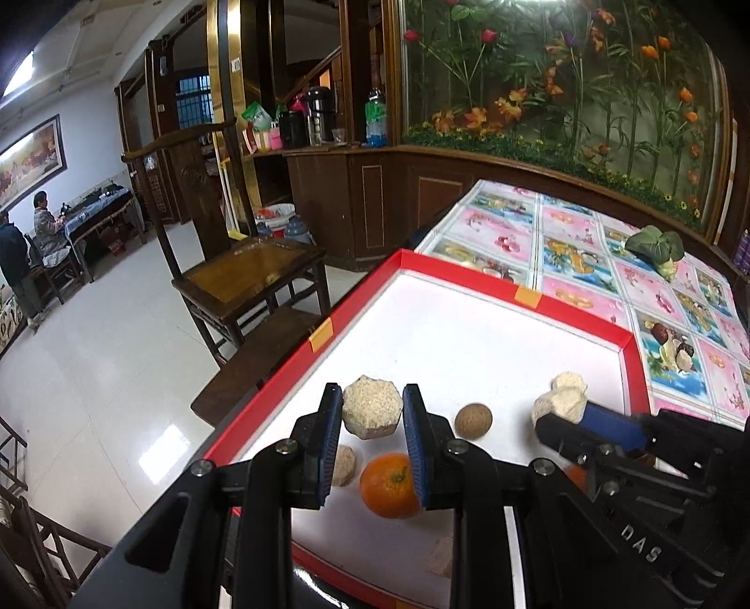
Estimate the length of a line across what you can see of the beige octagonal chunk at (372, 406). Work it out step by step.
True size ≈ 2.7 cm
Edges: (371, 439), (373, 378)
Apparent size = √((373 − 371)² + (439 − 378)²) = 61 px
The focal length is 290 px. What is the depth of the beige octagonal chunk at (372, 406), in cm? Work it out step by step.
Depth = focal length × true size ÷ apparent size = 290 × 2.7 ÷ 61 = 12.8 cm
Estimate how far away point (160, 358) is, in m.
1.117
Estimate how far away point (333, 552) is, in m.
0.106
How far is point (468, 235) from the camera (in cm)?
36.3
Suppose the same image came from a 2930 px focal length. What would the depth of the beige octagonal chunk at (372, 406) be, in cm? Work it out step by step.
Depth = focal length × true size ÷ apparent size = 2930 × 2.7 ÷ 61 = 129.7 cm
